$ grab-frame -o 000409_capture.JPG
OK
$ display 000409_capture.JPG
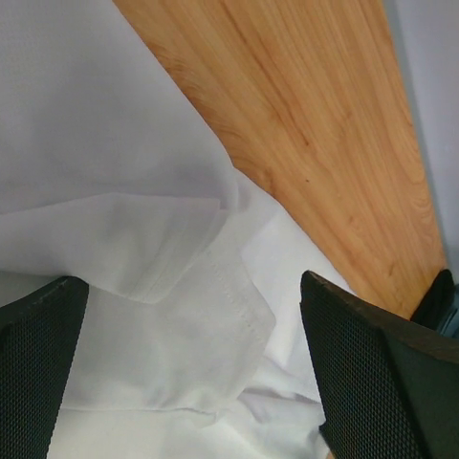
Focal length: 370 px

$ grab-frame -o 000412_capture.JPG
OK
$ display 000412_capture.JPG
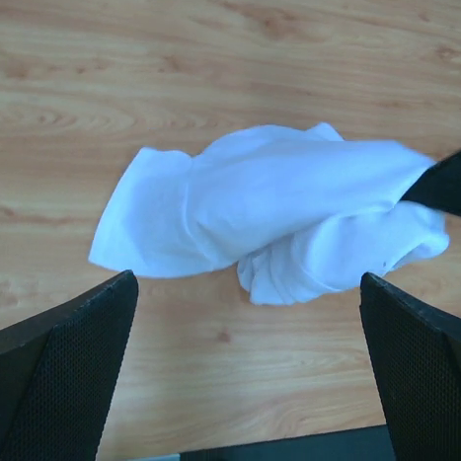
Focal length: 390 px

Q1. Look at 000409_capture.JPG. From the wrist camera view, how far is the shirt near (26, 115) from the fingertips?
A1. 8.4 cm

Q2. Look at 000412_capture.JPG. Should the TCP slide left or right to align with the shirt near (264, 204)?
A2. right

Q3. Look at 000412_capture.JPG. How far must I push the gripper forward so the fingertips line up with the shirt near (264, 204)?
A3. 14.2 cm

